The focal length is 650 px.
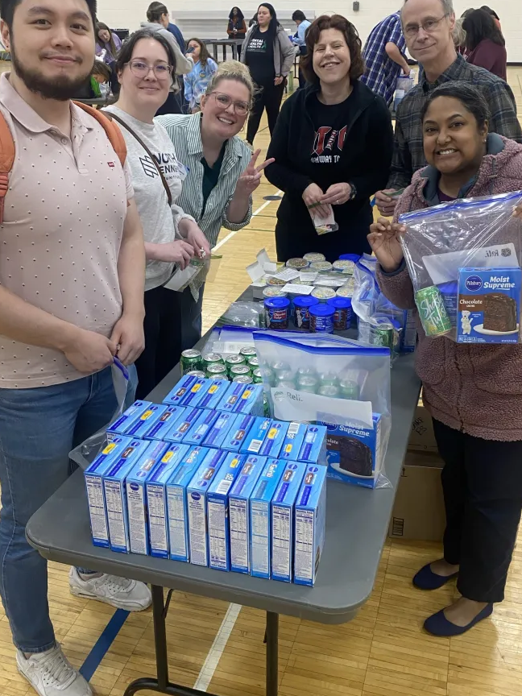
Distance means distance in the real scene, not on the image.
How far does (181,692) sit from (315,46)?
8.39ft

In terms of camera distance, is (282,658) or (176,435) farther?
(282,658)

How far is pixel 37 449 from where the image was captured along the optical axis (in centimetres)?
175

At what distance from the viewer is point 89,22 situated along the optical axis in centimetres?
152

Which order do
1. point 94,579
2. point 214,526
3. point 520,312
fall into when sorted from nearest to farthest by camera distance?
point 214,526 < point 520,312 < point 94,579

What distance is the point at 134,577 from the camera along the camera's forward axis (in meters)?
1.48

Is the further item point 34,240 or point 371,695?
point 371,695

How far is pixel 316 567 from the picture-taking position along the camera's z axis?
140 centimetres

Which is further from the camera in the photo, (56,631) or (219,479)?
(56,631)

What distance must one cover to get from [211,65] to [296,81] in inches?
214

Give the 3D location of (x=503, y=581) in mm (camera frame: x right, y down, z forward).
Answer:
(826, 792, 2208)

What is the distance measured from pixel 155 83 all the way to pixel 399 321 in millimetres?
1204

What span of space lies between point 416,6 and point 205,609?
255cm

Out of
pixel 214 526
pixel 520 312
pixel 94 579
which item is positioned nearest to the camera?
pixel 214 526

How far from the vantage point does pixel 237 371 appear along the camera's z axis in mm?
1994

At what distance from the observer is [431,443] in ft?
8.75

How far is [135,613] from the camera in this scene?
244cm

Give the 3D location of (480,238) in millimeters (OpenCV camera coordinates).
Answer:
(574, -287, 1694)

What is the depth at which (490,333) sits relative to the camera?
5.52 ft

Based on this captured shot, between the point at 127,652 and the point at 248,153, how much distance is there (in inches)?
78.1

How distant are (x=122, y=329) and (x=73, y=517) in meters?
0.51

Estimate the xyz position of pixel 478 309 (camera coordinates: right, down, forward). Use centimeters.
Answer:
(56, -10, 168)

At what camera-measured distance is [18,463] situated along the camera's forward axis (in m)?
1.76
